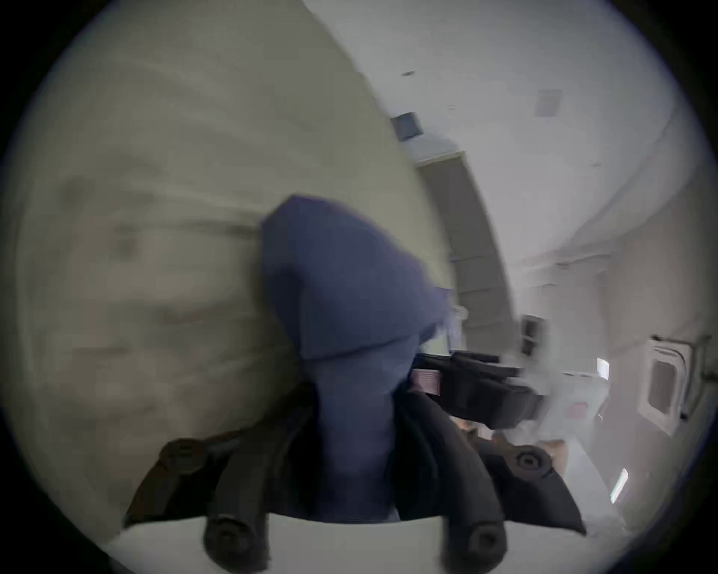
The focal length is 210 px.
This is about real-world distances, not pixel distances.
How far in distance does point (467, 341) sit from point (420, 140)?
111.3cm

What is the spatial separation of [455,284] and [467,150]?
2.964 ft

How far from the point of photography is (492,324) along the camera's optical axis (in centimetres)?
84.0

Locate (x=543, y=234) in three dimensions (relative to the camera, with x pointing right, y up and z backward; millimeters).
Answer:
(2661, 781, -2249)

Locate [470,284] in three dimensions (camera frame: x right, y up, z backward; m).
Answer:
(0.521, 0.018, -0.907)

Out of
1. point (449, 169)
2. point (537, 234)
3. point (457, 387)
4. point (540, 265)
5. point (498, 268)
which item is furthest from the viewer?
point (540, 265)

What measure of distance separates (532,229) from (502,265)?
218.1cm

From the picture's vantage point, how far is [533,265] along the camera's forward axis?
4124 millimetres

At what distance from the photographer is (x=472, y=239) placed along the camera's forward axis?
3.045 ft

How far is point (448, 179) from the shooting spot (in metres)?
1.017

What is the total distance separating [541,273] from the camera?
4.260 metres

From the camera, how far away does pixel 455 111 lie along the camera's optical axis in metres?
0.774

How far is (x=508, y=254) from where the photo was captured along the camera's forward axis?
3095 mm

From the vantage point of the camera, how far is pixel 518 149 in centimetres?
96.1

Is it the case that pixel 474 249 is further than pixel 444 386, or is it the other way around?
pixel 474 249

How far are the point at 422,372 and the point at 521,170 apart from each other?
185.6 centimetres

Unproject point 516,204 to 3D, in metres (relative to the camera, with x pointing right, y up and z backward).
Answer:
(1.566, 0.835, -1.628)

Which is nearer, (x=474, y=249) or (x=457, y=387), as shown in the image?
(x=457, y=387)

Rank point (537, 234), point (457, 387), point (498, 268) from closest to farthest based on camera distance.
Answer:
point (457, 387) < point (498, 268) < point (537, 234)

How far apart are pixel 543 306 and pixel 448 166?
18.117ft

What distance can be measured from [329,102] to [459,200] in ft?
3.305

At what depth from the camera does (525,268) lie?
4329 millimetres
